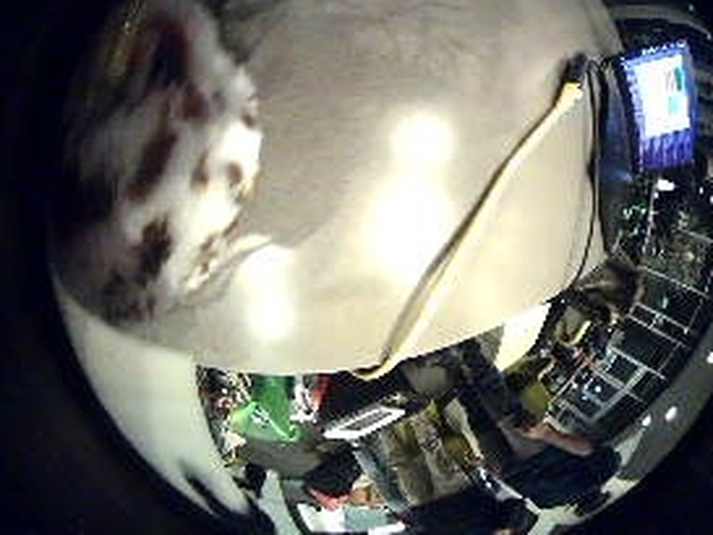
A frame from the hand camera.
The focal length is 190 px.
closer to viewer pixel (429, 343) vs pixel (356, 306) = pixel (356, 306)
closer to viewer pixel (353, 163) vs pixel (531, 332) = pixel (353, 163)
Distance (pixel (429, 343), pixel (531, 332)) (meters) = 1.45
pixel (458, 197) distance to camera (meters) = 0.09
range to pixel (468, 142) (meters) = 0.07
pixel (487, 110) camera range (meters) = 0.06
